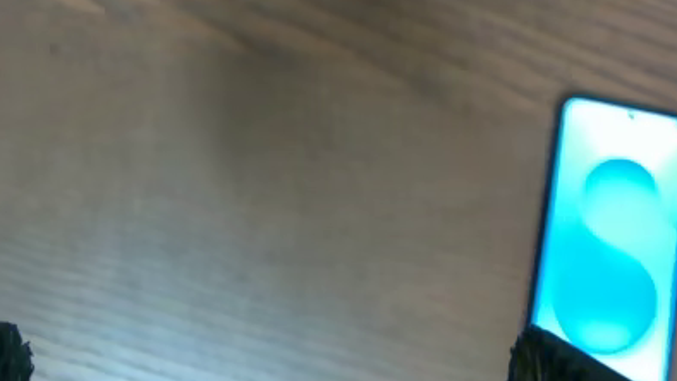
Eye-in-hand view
Point (459, 229) appears at a camera distance of 29.7 centimetres.
Between point (471, 38) and point (605, 95), the distance is 8.0 centimetres.
Point (16, 266) and point (471, 38) differ in depth, and the closer of them is point (16, 266).
The estimated depth of point (358, 103) from the camera is 28.9 centimetres.
Of point (605, 95) and point (102, 371), the one nearer the lens is point (102, 371).
As the crow flies, point (459, 229) to point (215, 16) is 16.6 centimetres.
Measured in 3D, the distance from point (16, 266) to point (102, 371) is 6.5 centimetres.
